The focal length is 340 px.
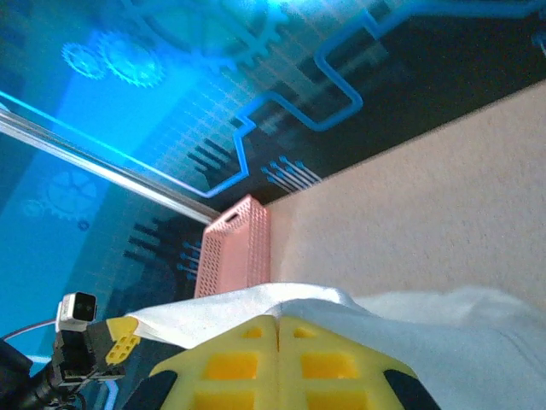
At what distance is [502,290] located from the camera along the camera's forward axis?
1.526 feet

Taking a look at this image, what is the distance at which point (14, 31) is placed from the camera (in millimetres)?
609

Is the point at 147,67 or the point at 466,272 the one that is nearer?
the point at 466,272

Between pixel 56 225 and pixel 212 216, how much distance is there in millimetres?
450

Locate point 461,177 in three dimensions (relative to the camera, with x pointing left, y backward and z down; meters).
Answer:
(-0.329, -0.582, -0.055)

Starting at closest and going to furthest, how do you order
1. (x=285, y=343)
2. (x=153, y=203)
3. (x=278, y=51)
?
(x=285, y=343) → (x=278, y=51) → (x=153, y=203)

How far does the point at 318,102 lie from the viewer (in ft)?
2.157

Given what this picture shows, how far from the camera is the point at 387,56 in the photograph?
55.0 centimetres

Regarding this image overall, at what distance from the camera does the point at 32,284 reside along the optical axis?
780 mm

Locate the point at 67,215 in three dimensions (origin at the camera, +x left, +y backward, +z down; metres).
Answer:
(0.540, -0.866, 0.019)

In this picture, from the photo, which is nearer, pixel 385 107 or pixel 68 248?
pixel 385 107

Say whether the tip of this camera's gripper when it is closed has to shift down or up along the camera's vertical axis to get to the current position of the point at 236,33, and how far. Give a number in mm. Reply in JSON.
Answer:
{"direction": "up", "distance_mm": 327}

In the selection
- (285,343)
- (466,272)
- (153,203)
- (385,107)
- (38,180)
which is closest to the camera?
(285,343)

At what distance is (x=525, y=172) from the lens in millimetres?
506

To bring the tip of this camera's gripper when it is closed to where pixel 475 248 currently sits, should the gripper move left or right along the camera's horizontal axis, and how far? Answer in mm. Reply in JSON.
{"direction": "right", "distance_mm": 312}

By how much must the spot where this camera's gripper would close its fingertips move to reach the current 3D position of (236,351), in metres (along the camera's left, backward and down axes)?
(0.009, 0.022, -0.004)

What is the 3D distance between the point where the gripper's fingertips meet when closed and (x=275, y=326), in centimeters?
1.2

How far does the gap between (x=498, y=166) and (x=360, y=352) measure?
1.950 ft

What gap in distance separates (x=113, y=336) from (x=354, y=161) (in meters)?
0.606

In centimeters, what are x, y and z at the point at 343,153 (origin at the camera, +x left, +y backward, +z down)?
(-16.1, -77.7, -12.8)

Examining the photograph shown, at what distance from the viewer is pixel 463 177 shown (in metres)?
0.581

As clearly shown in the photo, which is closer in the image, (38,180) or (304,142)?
(304,142)

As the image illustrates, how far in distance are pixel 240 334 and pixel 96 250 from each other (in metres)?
0.941

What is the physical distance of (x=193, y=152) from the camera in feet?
2.834

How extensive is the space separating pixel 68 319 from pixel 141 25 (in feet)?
1.596

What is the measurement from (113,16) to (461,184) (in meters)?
0.662

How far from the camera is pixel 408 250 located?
0.605 meters
